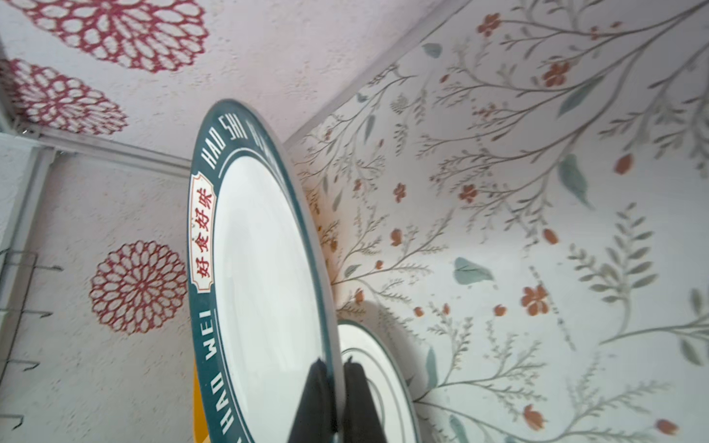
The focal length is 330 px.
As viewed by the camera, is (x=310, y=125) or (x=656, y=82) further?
(x=310, y=125)

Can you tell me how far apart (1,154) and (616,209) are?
0.850 metres

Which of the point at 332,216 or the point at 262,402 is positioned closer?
the point at 262,402

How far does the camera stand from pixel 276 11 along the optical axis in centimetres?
34.3

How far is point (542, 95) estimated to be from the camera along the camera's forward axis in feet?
0.707

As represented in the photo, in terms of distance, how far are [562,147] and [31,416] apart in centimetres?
80.8

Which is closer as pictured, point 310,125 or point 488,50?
point 488,50

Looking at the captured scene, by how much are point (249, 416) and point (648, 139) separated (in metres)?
0.244

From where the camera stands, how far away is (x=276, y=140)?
4.08 inches

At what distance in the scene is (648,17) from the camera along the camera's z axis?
0.175 metres

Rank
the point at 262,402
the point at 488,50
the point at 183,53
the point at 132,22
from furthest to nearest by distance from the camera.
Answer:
the point at 183,53 > the point at 132,22 > the point at 488,50 > the point at 262,402

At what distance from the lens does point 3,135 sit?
1.730 feet

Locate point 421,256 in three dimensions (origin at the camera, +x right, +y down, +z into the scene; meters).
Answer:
(0.056, 0.026, 0.281)

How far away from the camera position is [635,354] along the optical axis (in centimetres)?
16.7

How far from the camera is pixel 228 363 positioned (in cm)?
19.4

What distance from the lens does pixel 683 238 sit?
0.518 feet

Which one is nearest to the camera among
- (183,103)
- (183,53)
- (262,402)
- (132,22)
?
(262,402)

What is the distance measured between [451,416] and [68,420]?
66.9 centimetres

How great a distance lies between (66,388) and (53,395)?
0.017 metres

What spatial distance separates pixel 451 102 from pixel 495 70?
0.137ft

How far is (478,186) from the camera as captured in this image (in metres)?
0.246

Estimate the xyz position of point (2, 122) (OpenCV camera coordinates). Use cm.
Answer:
(-57.4, -15.1, 49.0)

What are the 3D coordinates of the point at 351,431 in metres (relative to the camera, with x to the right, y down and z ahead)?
(-0.001, 0.040, 0.071)
